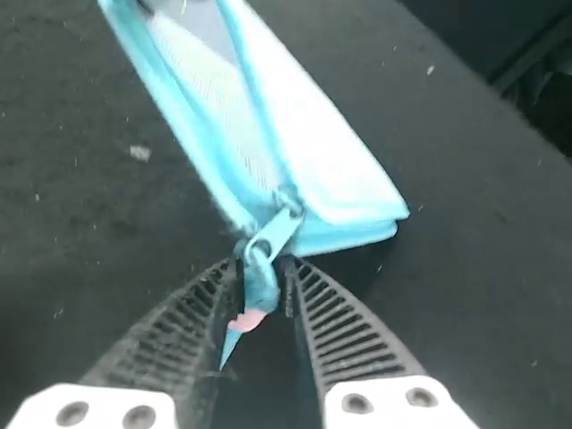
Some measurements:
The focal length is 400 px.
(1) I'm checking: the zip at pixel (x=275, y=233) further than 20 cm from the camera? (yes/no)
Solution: no
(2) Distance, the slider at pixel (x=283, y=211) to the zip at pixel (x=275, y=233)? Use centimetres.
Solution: 0.8
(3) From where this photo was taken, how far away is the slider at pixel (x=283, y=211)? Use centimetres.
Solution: 13.7
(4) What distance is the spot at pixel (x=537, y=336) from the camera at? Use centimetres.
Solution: 27.5
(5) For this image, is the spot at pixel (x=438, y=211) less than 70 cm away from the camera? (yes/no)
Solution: yes
